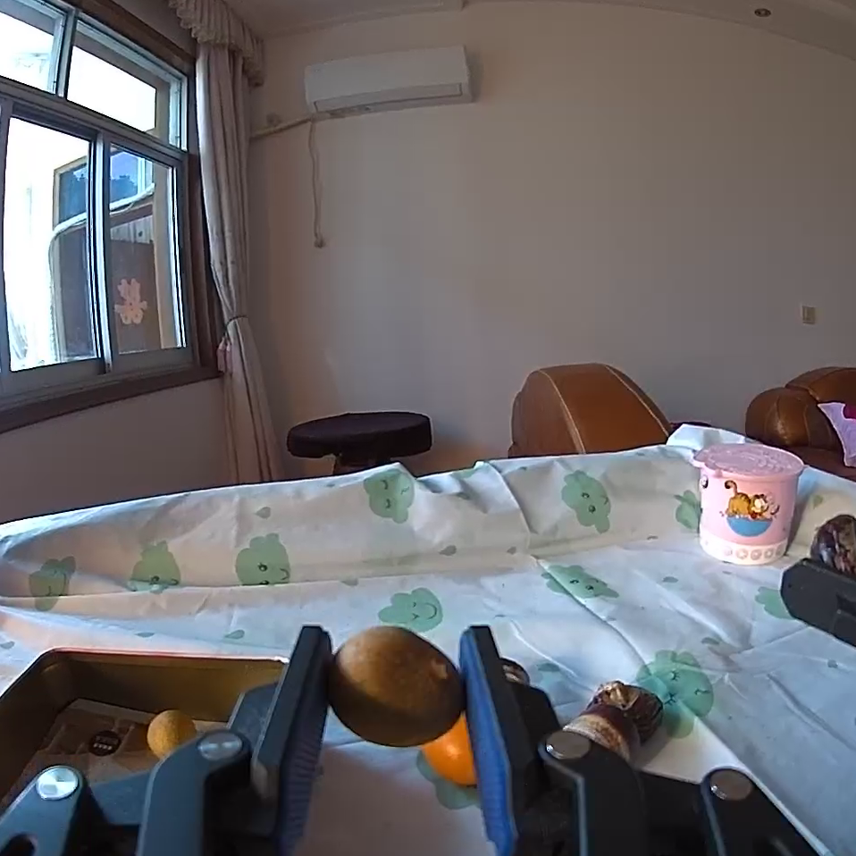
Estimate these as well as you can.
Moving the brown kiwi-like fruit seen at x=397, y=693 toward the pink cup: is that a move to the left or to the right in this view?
right
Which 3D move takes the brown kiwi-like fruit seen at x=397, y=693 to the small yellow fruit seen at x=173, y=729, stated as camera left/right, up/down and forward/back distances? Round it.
10 cm to the left, then 7 cm down, then 12 cm forward
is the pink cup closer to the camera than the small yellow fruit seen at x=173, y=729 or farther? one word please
farther
